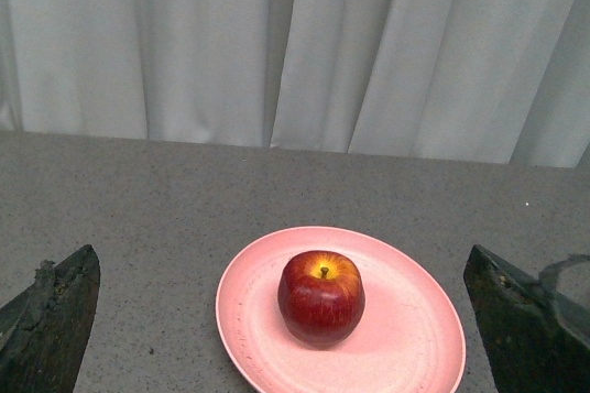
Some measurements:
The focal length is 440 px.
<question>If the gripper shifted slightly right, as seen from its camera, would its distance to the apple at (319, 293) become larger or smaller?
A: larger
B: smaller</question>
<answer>B</answer>
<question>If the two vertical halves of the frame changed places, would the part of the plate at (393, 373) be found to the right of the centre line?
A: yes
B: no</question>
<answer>B</answer>
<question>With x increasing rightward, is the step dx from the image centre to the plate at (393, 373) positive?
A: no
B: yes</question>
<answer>B</answer>
